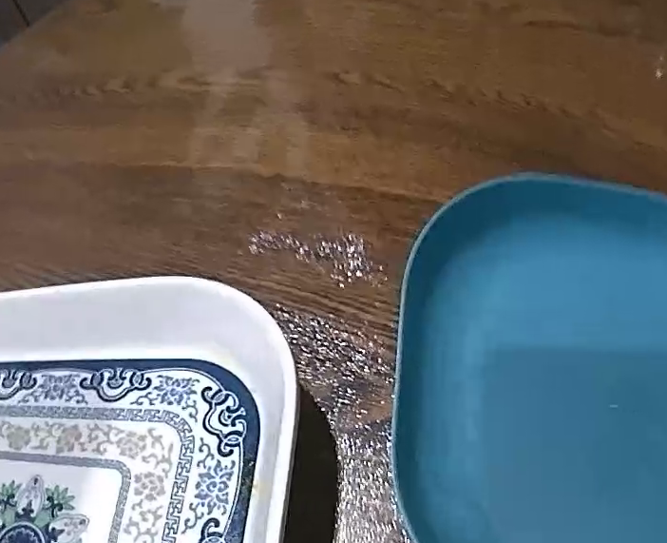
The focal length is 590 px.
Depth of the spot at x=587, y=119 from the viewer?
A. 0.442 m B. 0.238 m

B. 0.238 m

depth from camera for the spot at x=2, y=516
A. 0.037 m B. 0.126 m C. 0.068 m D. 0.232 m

B. 0.126 m

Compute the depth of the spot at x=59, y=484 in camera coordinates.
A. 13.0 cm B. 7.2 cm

A. 13.0 cm

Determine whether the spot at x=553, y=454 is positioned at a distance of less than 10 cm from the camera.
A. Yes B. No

B. No

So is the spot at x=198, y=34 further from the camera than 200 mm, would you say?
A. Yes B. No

A. Yes

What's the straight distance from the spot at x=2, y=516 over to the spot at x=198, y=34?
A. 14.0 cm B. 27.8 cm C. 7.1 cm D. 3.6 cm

B. 27.8 cm

